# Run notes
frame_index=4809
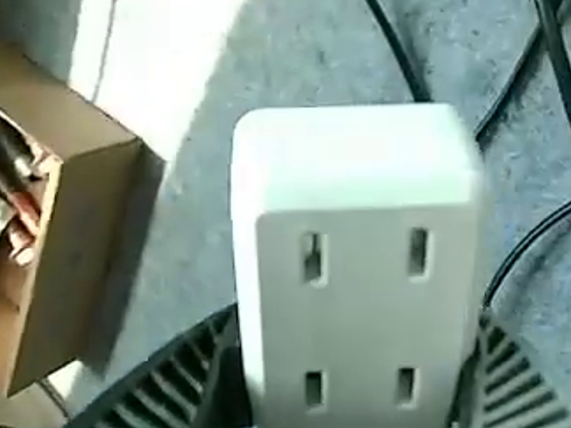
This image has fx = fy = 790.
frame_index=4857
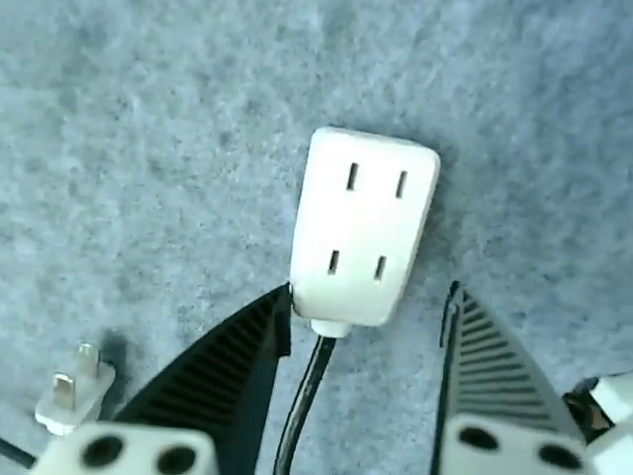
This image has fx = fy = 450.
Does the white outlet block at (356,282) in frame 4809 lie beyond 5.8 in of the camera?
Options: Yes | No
No
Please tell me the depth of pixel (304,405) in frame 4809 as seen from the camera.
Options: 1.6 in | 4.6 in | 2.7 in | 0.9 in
4.6 in
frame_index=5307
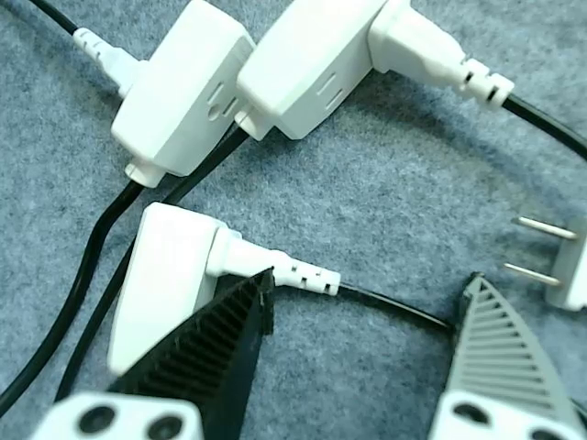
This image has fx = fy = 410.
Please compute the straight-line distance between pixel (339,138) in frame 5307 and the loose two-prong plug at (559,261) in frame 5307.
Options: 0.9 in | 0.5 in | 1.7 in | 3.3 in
3.3 in
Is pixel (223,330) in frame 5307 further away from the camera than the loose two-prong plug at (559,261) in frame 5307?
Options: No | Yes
No
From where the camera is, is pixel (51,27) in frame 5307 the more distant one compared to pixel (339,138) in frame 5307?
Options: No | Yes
Yes
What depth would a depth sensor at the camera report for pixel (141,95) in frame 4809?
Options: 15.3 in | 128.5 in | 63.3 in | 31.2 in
15.3 in
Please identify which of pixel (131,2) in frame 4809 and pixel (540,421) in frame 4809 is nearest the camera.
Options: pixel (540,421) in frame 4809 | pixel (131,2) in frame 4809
pixel (540,421) in frame 4809
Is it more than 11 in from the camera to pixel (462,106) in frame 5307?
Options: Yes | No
No
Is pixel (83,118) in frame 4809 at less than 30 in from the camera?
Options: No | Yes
Yes
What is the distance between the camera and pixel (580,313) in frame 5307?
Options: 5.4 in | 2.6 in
5.4 in
